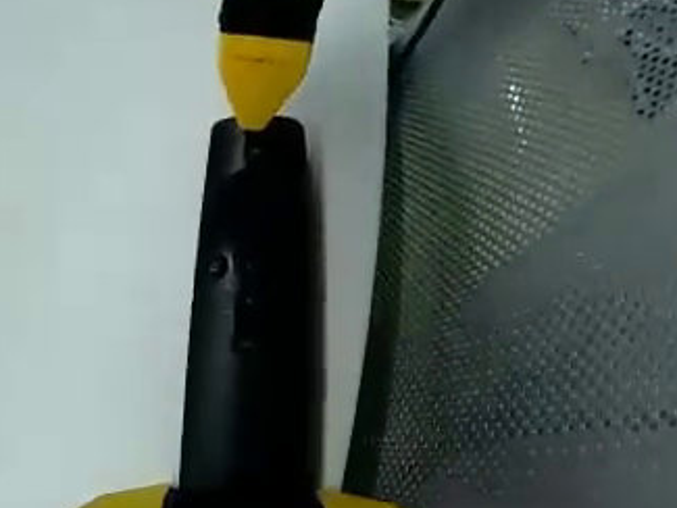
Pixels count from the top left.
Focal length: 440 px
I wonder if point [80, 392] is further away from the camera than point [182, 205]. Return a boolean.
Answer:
False
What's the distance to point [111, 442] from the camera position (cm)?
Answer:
12 centimeters
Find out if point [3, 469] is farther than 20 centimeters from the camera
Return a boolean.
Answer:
False
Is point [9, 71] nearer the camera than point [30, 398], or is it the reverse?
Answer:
Point [30, 398]
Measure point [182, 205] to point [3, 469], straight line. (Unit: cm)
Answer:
12 centimeters
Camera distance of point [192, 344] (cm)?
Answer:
11 centimeters
